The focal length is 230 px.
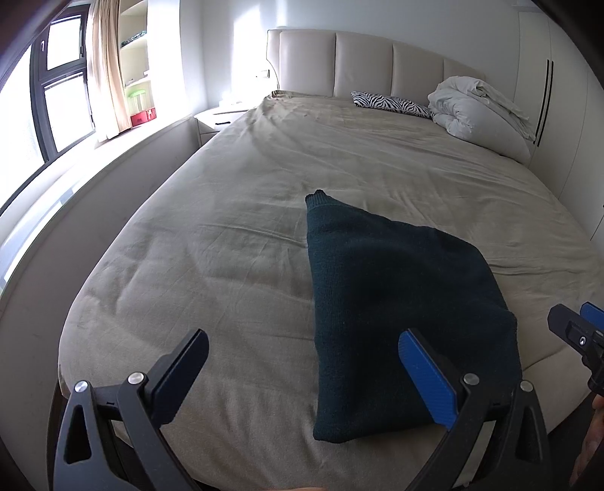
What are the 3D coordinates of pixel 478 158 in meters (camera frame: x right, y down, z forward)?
(0.749, -0.433, 0.699)

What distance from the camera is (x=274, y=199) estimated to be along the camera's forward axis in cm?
34.9

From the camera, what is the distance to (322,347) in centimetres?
16.5

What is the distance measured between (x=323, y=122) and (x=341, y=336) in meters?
0.857

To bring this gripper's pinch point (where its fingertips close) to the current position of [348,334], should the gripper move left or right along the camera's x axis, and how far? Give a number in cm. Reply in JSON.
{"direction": "right", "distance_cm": 3.5}

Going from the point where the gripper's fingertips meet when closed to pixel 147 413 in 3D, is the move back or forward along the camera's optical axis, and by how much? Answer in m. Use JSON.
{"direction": "back", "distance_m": 0.082}

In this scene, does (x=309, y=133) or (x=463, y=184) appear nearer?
(x=463, y=184)

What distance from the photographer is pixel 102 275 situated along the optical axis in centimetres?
25.3

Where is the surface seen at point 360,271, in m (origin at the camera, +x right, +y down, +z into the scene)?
(0.051, 0.010, 0.195)

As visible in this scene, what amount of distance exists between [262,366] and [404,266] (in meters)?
0.159

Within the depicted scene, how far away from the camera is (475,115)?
77.6 cm

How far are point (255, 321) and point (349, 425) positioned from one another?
0.131 metres

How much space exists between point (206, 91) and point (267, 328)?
2.325 m

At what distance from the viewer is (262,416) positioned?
153 millimetres

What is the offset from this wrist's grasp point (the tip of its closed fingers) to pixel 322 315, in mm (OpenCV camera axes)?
(17, 9, 49)

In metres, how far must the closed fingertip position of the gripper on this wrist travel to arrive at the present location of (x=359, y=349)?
0.058

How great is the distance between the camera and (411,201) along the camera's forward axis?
1.323 ft

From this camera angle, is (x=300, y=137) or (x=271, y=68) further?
(x=271, y=68)

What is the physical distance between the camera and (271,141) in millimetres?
562

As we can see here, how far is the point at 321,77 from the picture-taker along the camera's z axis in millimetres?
1367

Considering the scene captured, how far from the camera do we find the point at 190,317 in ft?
0.713

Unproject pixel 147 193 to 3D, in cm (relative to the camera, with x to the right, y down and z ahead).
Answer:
(-97.7, -42.1, 119.6)

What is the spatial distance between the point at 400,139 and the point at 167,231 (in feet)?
2.628

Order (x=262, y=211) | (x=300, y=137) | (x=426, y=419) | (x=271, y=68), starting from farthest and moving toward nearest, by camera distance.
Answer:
(x=271, y=68) → (x=300, y=137) → (x=262, y=211) → (x=426, y=419)

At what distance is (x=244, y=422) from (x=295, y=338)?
0.090 m

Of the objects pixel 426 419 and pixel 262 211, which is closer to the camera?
pixel 426 419

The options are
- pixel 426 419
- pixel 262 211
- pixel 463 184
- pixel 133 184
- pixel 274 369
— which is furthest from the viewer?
pixel 133 184
